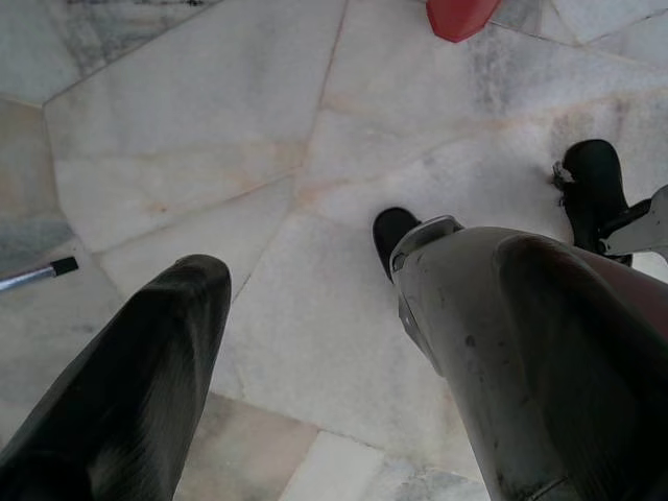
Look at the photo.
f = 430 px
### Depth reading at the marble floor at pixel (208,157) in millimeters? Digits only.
598

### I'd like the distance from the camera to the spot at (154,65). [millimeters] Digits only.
585

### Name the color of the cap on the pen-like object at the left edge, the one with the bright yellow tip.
The tip is black, not yellow.

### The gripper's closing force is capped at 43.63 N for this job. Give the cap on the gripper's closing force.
43.63 N

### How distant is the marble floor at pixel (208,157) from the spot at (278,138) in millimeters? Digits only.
104

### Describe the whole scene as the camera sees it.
The camera looks down on a pale, stone-like floor made of irregular pieces with grey and tan tones. Dark gripper parts and a worn grey mechanical part fill the lower area, with more black and grey parts at the right. A red object is partly visible at the top, and a slim object with a dark tip lies at the left edge.

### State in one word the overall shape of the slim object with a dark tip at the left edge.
Cylindrical

